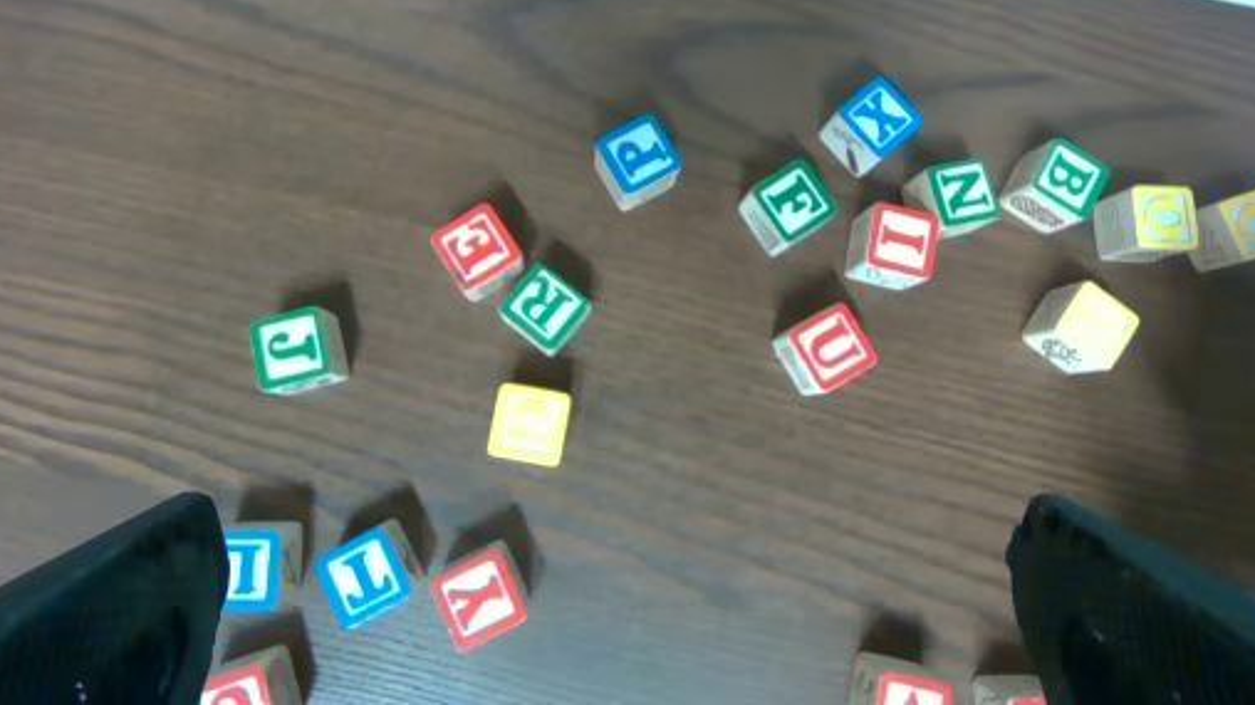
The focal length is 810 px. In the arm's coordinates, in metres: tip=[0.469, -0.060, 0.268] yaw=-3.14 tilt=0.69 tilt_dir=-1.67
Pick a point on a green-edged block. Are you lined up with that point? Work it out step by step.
Green-edged block: pixel (543, 307)
Spot straight below the gripper: (559, 474)
Error right in the picture ~ -0.009 m
Error up in the picture ~ 0.070 m
Picture right, in the arm's axes = (cos(yaw), sin(yaw)) = (cos(-3.14), sin(-3.14)) = (-1.000, -0.002)
Picture up, in the arm's axes = (-sin(yaw), cos(yaw)) = (0.002, -1.000)
Move = error right * picture right + error up * picture up = -0.009 * (-1.000, -0.002) + 0.070 * (0.002, -1.000) = (0.009, -0.070) m
Goal = tip + move = (0.469, -0.060) + (0.009, -0.070) = (0.478, -0.130) m
Length of the move = sqrt(0.009**2 + (-0.070)**2) = 0.071 m
Lined up (within 0.02 m)? 0.071 >= 0.02, so no
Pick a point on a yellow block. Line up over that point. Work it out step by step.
Yellow block: pixel (533, 409)
Spot straight below the gripper: (559, 474)
Error right in the picture ~ -0.012 m
Error up in the picture ~ 0.027 m
Picture right, in the arm's axes = (cos(yaw), sin(yaw)) = (cos(-3.14), sin(-3.14)) = (-1.000, -0.002)
Picture up, in the arm's axes = (-sin(yaw), cos(yaw)) = (0.002, -1.000)
Move = error right * picture right + error up * picture up = -0.012 * (-1.000, -0.002) + 0.027 * (0.002, -1.000) = (0.012, -0.027) m
Goal = tip + move = (0.469, -0.060) + (0.012, -0.027) = (0.481, -0.087) m
Length of the move = sqrt(0.012**2 + (-0.027)**2) = 0.030 m
Already lined up (within 0.02 m)? 0.030 >= 0.02, so no
